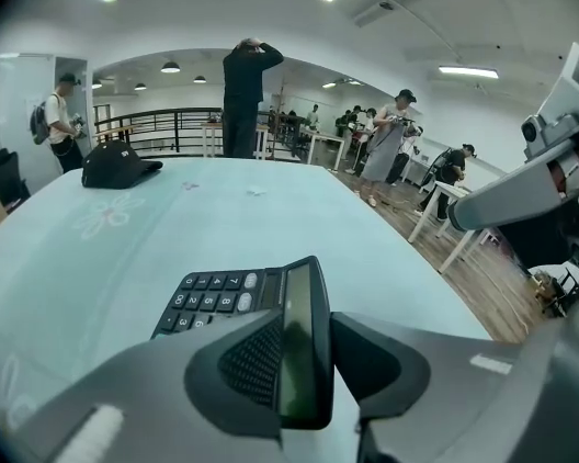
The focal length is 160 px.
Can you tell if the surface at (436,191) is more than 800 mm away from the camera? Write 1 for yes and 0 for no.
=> 1
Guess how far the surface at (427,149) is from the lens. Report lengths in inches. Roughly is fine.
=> Estimated at 143 in.
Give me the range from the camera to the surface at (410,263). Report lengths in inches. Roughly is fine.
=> That's 10 in.
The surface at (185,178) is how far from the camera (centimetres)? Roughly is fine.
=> It's 40 cm away.
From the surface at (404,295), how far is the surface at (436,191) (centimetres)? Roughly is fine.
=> Approximately 179 cm.
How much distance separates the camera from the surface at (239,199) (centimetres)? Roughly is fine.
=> I'd say 35 cm.
